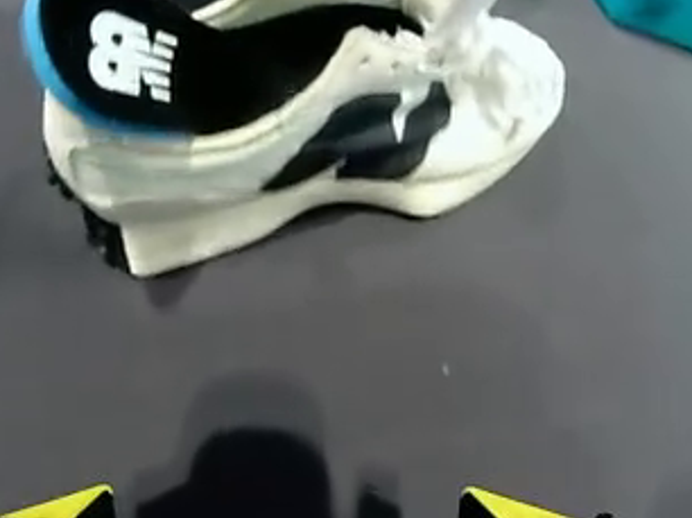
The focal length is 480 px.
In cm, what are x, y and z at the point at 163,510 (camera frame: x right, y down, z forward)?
(-8.5, 11.8, 19.1)

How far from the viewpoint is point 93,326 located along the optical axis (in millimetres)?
216

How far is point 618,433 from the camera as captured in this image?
0.796 feet

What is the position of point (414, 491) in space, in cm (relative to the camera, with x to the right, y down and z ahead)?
(3.7, 11.3, 21.4)

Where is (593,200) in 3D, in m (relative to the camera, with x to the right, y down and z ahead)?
(0.171, -0.045, 0.297)

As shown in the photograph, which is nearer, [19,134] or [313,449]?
[313,449]

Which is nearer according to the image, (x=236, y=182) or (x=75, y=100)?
(x=75, y=100)

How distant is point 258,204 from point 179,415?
108 millimetres

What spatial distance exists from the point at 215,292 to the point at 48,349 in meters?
0.095

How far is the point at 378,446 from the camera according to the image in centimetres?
21.9

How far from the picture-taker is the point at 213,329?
0.742ft

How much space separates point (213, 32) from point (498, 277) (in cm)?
19.4

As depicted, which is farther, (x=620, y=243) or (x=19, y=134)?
(x=620, y=243)

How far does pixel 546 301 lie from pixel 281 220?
15.8cm

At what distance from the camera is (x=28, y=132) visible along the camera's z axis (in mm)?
249

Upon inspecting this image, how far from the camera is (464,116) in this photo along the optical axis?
225 mm

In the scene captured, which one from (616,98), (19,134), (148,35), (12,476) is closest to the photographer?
(148,35)

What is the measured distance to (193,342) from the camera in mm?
222

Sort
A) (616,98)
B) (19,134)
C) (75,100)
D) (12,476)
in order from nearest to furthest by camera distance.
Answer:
(75,100)
(12,476)
(19,134)
(616,98)

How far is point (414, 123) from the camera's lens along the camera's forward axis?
8.25 inches

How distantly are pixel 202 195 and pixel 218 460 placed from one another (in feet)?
0.401

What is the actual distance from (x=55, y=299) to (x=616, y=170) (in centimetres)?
37.8

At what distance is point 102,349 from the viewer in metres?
0.213
